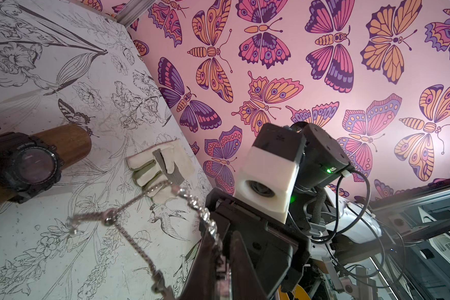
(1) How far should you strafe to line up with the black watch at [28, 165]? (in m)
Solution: Left: 0.201 m
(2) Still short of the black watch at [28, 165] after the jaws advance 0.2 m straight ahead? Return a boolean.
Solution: False
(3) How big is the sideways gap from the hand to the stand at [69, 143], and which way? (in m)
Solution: Left: 0.207 m
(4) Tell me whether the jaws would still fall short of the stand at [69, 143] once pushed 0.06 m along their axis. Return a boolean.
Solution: True
